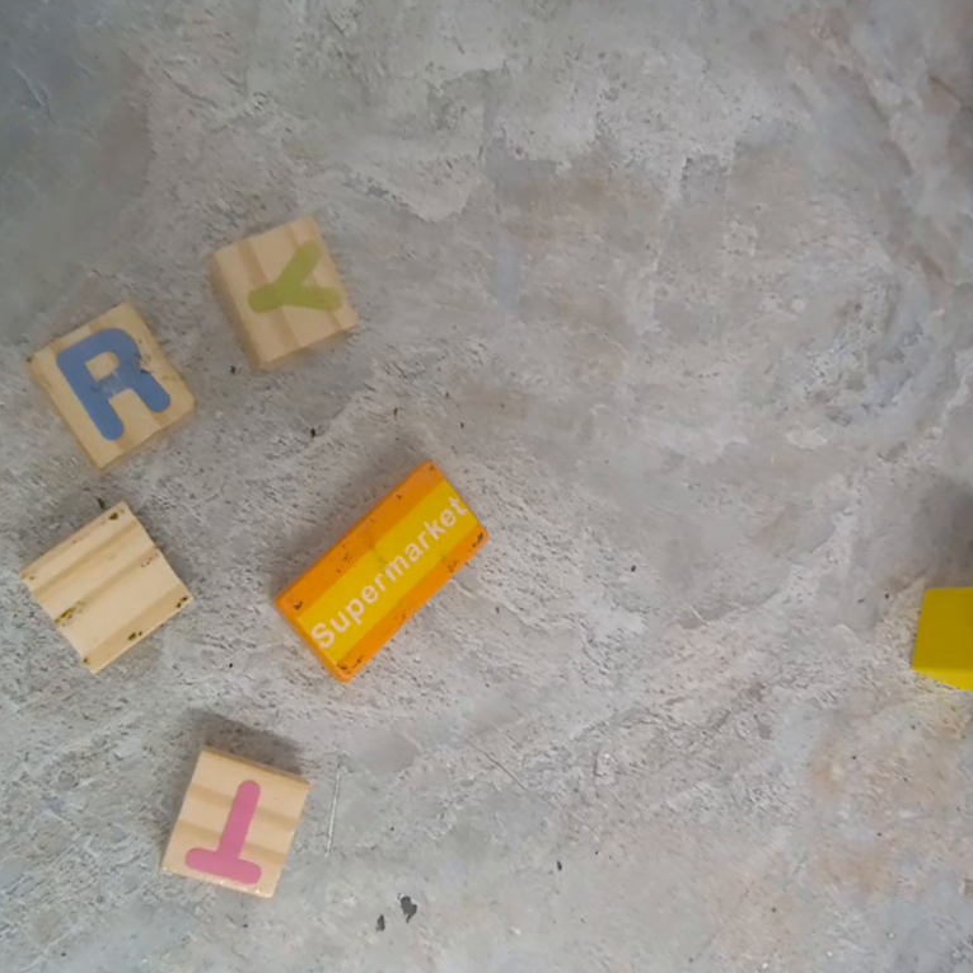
For a 5.7 centimetres opening, is the yellow-orange brick narrow enough? Yes
The yellow-orange brick — real length? Use centimeters. Number only. 5.8
Distance of the yellow-orange brick from the lens? Use centimeters. Number only. 23.8
